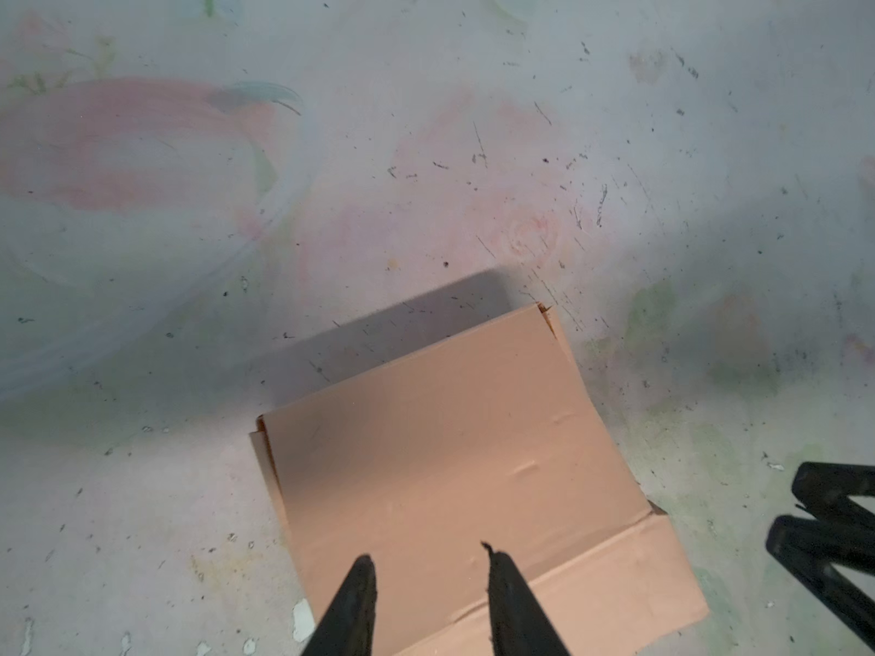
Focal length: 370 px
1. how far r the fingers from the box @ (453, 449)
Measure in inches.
2.6in
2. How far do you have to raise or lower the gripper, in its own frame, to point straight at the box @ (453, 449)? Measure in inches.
down: 0.8in
